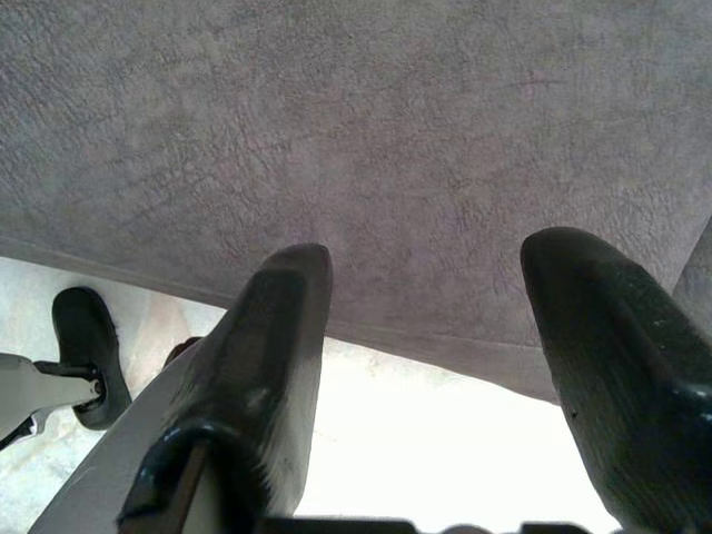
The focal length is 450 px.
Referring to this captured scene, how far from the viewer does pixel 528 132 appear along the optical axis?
0.20 m

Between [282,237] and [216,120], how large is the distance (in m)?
0.06

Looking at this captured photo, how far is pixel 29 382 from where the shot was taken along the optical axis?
437 mm

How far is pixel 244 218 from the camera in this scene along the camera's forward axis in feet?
0.68

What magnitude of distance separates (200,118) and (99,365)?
1.709 feet

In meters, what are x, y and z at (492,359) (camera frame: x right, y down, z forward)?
(0.079, 0.060, 0.260)

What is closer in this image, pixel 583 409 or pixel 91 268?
pixel 583 409

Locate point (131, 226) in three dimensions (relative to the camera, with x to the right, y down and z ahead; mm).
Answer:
(-107, -14, 216)

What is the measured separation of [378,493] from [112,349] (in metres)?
0.43

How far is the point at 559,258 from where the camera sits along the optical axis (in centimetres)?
8.6

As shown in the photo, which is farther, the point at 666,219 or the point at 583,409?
the point at 666,219

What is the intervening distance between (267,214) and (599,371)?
162 mm

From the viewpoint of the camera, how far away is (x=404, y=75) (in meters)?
0.19

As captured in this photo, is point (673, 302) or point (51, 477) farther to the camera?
point (51, 477)

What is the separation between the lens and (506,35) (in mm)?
186

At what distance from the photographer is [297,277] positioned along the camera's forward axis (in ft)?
0.25

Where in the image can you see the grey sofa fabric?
(367, 134)

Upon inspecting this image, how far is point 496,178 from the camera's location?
0.662 ft
